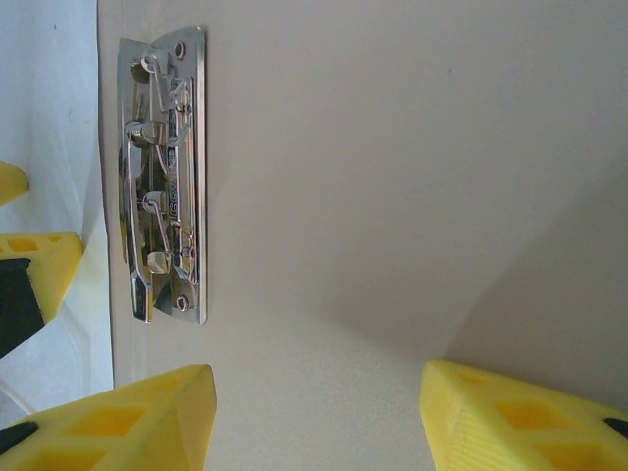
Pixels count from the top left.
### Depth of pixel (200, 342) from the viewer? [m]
0.143 m

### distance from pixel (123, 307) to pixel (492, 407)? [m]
0.158 m

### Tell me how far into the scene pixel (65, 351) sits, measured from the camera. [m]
0.215 m

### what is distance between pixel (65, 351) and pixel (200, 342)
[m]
0.125 m

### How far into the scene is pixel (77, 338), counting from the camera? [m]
0.204 m

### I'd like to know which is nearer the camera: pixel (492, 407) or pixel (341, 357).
pixel (492, 407)

